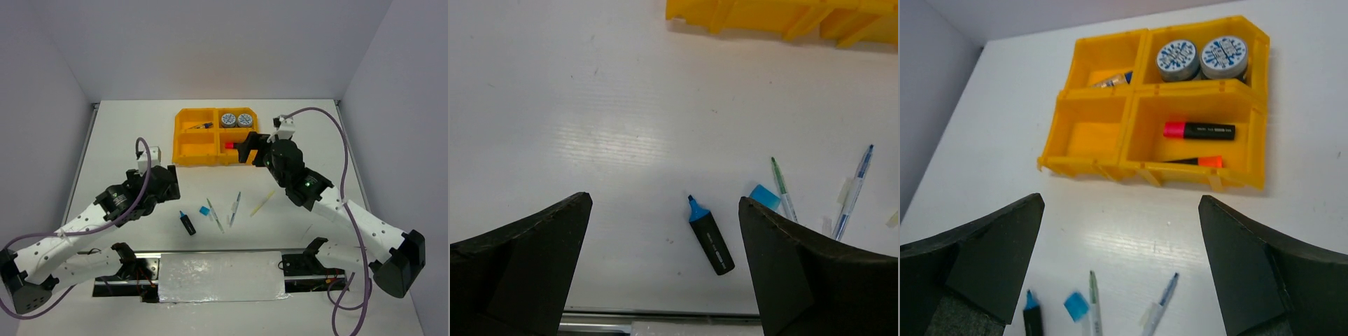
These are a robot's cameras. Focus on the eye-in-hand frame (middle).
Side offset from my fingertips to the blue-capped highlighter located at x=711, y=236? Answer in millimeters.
Right by 47 millimeters
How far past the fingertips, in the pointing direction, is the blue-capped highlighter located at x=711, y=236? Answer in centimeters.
Around 5.8 centimeters
